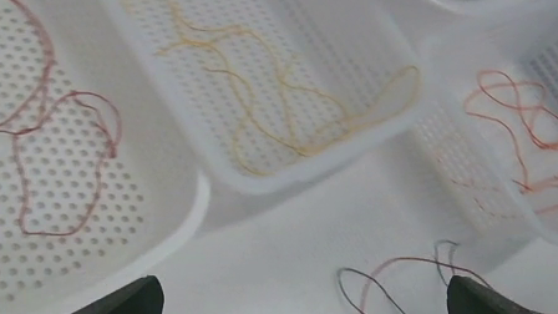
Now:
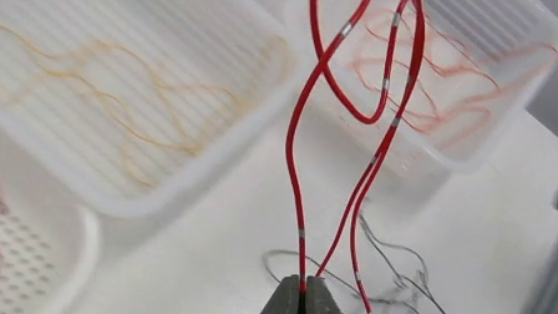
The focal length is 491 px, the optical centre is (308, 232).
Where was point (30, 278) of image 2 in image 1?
[119, 225]
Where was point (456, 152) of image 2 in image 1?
[546, 224]
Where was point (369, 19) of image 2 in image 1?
[484, 76]
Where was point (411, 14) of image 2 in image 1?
[523, 83]
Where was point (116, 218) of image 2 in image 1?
[230, 190]
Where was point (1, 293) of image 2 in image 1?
[90, 231]
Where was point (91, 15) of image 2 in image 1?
[235, 1]
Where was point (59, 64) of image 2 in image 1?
[196, 36]
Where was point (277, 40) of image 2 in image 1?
[408, 69]
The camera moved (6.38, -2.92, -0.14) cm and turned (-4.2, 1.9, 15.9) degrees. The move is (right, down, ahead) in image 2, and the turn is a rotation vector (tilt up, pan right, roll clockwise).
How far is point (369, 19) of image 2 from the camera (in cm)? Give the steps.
Match in image 1: (484, 76)
Lens distortion: small
Corrected for the turn = (484, 76) rotated by (4.2, -1.9, -15.9) degrees = (416, -4)
Shift in x = 416 - 369 = 47 px
Pixels from centre = 416 - 308 = 108 px
Depth = (focal length · move right - pixels from centre · move ahead) / shift = (491 · 6.38 - 108 · (-0.14)) / 47 = (3132.58 - (-15.12)) / 47 = 3147.7 / 47 = 67.0 cm
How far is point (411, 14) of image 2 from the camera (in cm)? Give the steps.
Match in image 1: (523, 83)
Lens distortion: small
Corrected for the turn = (523, 83) rotated by (4.2, -1.9, -15.9) degrees = (456, -7)
Shift in x = 456 - 411 = 45 px
Pixels from centre = 456 - 308 = 148 px
Depth = (focal length · move right - pixels from centre · move ahead) / shift = (491 · 6.38 - 148 · (-0.14)) / 45 = (3132.58 - (-20.72)) / 45 = 3153.3 / 45 = 70.1 cm
